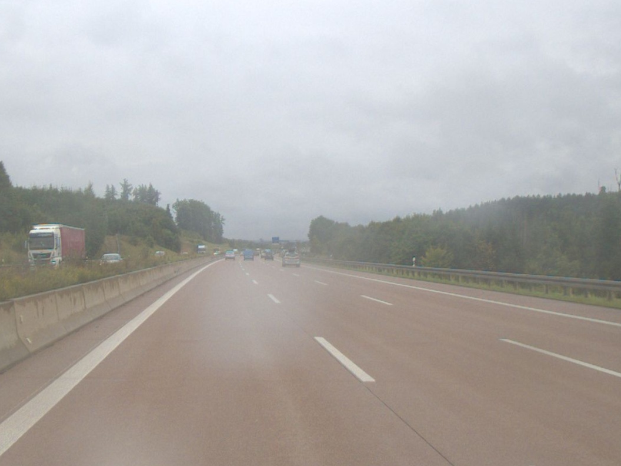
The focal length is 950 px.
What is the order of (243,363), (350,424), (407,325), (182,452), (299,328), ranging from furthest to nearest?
(407,325)
(299,328)
(243,363)
(350,424)
(182,452)

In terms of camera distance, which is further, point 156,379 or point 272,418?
point 156,379

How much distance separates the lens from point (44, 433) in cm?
774

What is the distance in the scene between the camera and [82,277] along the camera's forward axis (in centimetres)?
2102

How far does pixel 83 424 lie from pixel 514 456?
3.63 m

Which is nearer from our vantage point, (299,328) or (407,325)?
(299,328)

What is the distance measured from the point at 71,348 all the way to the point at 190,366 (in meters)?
2.84

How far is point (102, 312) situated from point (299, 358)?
8925 mm

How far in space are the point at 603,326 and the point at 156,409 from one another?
1435 centimetres

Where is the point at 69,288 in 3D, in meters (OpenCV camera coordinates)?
(-4.81, 1.04, 18.61)

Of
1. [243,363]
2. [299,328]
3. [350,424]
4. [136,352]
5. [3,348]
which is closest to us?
[350,424]

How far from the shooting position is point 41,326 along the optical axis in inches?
589

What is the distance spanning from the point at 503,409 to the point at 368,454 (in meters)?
2.86

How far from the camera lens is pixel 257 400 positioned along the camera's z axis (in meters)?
9.90

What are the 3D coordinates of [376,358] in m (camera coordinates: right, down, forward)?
(0.96, 1.76, 14.04)

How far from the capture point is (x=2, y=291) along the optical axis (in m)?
13.4

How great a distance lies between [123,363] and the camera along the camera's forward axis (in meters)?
12.8

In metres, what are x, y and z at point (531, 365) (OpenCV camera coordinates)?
(3.07, 1.77, 13.55)

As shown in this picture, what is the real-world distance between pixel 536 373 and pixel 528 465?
562cm

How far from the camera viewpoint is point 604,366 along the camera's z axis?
13.6 metres

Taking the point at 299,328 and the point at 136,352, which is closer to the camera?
the point at 136,352

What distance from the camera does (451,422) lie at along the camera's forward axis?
8841 millimetres

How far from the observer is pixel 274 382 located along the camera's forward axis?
11257mm
